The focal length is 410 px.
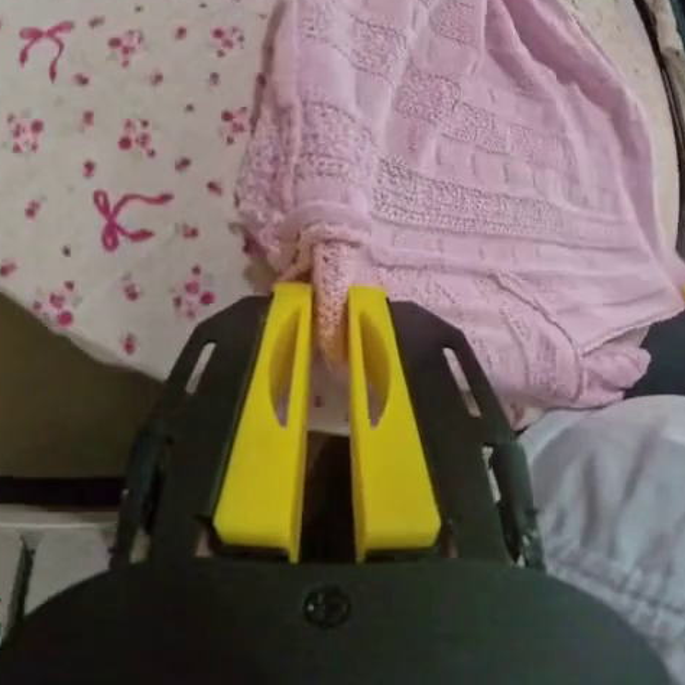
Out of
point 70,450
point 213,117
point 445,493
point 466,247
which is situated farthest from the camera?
point 70,450

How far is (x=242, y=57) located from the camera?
155 millimetres

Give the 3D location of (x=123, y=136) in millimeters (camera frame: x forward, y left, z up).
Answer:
(133, 87, 79)

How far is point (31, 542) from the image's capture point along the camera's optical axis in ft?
1.40

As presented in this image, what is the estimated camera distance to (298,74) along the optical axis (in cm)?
16.1

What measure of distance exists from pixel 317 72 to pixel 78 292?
14.2 cm

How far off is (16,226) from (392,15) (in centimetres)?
22.2

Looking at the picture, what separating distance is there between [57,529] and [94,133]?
590 mm

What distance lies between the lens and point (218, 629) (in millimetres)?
47

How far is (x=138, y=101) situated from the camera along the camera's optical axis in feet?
0.44

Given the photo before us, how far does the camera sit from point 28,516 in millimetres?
462

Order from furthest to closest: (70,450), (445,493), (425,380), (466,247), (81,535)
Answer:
1. (70,450)
2. (81,535)
3. (466,247)
4. (425,380)
5. (445,493)

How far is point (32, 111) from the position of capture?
0.11m

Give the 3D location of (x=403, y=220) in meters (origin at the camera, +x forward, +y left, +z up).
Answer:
(0.218, -0.035, 0.068)

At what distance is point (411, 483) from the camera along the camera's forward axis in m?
0.07

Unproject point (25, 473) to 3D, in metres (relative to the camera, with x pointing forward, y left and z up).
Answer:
(0.679, 0.656, -0.296)

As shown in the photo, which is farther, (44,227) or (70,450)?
(70,450)

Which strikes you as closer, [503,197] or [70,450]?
[503,197]

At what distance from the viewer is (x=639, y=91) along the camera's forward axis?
0.47m

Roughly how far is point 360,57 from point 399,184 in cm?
7.4

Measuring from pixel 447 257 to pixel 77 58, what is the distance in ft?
0.71

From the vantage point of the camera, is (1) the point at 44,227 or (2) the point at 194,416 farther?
(1) the point at 44,227

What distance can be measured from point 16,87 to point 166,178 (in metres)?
0.08
